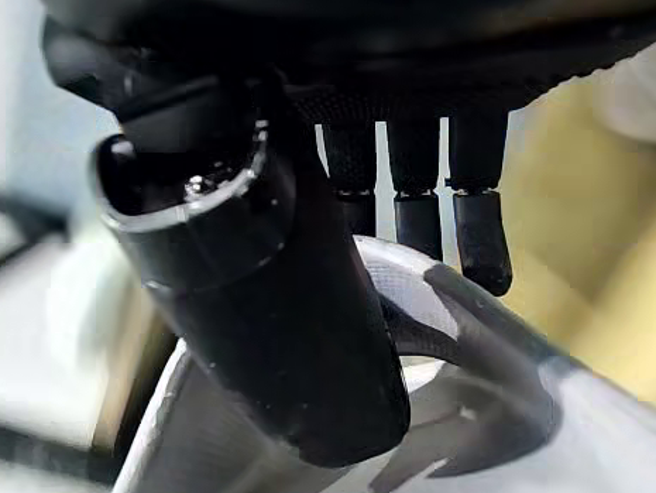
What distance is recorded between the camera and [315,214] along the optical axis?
0.063 m

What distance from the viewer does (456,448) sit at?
9.2 centimetres

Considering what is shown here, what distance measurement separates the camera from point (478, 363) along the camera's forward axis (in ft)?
0.287

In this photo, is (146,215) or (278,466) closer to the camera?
(146,215)

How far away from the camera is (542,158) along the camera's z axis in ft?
1.452

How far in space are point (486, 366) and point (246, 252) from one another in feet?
0.185

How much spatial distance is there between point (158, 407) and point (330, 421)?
34mm

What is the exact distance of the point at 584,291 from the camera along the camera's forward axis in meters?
0.341

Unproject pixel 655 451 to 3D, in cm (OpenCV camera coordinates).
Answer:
(5.7, 3.6, 7.1)

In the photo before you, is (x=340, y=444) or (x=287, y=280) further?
(x=340, y=444)

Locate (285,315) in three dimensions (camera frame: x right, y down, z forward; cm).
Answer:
(-0.7, 1.1, 6.7)

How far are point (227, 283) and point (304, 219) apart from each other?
0.046ft

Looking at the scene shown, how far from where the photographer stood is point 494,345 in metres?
0.082

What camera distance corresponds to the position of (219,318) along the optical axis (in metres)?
0.066

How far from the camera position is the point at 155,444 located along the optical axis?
8.8 cm

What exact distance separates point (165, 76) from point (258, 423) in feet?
0.196

